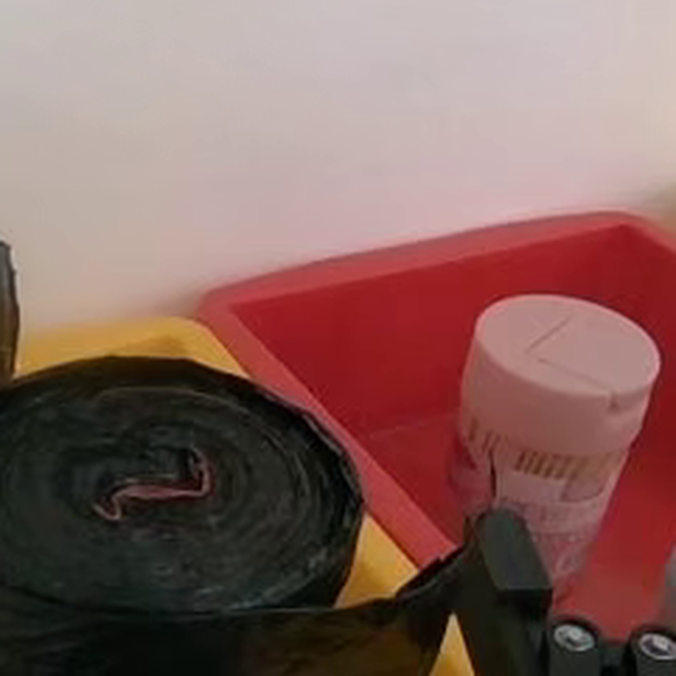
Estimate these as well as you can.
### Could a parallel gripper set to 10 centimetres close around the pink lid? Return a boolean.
true

